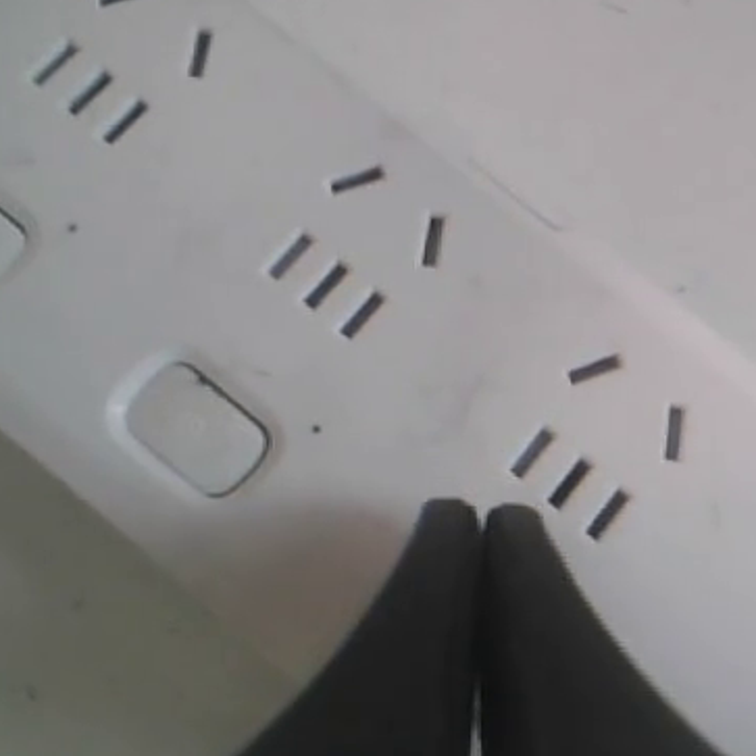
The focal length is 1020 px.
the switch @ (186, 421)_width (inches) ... 0.4
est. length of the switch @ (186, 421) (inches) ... 0.7
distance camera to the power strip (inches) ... 5.0
